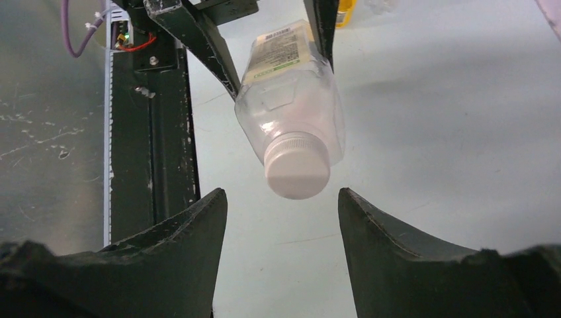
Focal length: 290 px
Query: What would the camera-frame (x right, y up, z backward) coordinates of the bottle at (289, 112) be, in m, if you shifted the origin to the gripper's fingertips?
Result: 0.005, 0.048, -0.032
